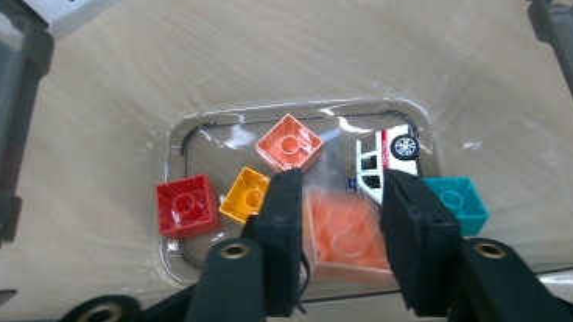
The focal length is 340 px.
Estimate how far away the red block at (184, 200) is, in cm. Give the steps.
Actual size ≈ 3.5 cm
Edge pixels: (179, 179), (193, 235)
Size in the image = sqrt((193 - 179)^2 + (235 - 179)^2) = 58 px
Distance from the camera = focal length * actual size / size in the image = 340 * 3.5 / 58 = 20.5 cm
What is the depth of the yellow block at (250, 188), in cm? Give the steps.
Actual size ≈ 3.2 cm
Edge pixels: (232, 218), (260, 173)
Size in the image = sqrt((260 - 232)^2 + (218 - 173)^2) = 53 px
Distance from the camera = focal length * actual size / size in the image = 340 * 3.2 / 53 = 20.5 cm
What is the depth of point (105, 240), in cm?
22.1
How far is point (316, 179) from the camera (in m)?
0.235
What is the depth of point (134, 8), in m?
0.285
